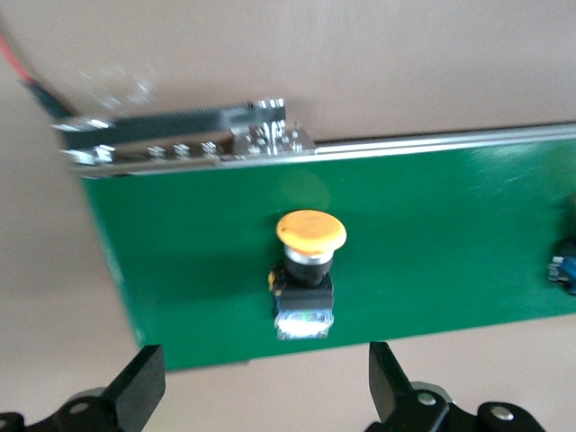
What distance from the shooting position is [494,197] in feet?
0.735

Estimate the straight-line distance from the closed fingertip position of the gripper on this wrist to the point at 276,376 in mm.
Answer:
234

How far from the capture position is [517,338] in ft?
1.306

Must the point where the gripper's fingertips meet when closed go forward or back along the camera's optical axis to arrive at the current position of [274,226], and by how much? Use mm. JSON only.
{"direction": "forward", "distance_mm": 48}

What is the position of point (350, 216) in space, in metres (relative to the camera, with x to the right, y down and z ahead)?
(0.037, -0.002, 0.216)

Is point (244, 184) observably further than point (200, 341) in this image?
No

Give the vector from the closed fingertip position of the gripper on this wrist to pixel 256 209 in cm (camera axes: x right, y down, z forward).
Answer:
(-1.0, -6.8, 4.1)

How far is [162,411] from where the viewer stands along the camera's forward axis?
0.374 m

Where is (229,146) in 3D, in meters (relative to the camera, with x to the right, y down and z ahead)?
(-0.036, -0.043, 0.205)

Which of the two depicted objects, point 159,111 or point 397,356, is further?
point 397,356

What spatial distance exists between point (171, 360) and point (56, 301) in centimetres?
12.7

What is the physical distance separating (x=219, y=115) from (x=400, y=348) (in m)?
0.312

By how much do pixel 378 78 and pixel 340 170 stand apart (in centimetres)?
9.3

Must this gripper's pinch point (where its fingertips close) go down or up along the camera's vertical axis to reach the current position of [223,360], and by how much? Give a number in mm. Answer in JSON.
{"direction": "down", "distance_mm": 40}

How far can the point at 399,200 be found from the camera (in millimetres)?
216

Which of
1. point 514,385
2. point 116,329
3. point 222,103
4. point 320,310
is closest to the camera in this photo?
point 320,310

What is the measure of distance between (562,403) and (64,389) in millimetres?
609

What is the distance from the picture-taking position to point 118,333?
318 mm

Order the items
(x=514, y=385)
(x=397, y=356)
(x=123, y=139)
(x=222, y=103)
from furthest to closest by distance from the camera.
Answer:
(x=514, y=385), (x=397, y=356), (x=222, y=103), (x=123, y=139)

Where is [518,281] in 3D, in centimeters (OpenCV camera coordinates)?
(16.9, 4.6, 25.7)

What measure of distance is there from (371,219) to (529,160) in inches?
4.15

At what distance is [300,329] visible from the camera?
22.9 cm

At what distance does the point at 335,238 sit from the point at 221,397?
0.271m

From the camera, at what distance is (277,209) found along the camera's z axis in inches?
8.16

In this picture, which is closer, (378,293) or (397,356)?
(378,293)

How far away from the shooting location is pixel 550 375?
1.439 feet

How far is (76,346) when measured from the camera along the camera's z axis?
31.8cm
